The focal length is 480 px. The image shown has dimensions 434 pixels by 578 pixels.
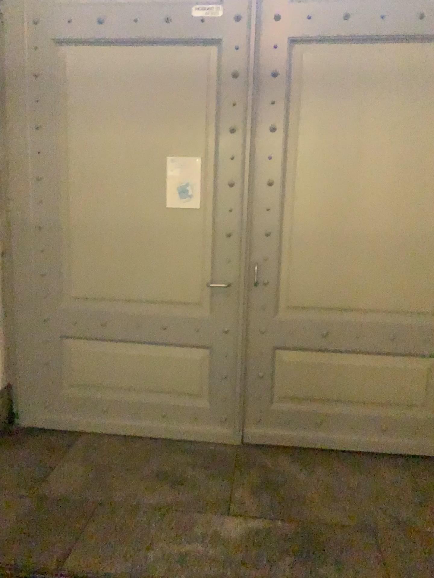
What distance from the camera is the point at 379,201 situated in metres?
2.87

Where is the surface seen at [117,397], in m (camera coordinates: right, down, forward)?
(-0.65, 0.76, 3.20)

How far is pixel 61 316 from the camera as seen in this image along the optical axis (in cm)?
317

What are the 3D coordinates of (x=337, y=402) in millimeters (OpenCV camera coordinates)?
(765, 757, 3072)

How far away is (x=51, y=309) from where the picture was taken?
317 cm

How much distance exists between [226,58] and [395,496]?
2643 mm

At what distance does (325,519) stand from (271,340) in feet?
3.43

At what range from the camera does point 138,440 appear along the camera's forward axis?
3.18 meters

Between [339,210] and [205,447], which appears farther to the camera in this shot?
[205,447]

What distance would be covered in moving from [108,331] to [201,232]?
891 millimetres

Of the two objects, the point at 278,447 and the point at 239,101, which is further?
the point at 278,447

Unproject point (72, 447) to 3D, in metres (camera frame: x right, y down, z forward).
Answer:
(-0.92, 1.05, 3.10)

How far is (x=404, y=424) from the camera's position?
3.04 metres

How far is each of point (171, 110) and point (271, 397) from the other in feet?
6.17

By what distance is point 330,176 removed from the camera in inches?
113

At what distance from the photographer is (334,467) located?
2.92 metres

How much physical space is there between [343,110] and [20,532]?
2794mm

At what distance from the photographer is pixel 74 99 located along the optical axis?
2947 mm

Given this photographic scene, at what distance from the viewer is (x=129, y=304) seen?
3104 mm

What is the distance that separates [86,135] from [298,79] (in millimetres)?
1315

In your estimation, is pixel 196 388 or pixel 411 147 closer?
pixel 411 147
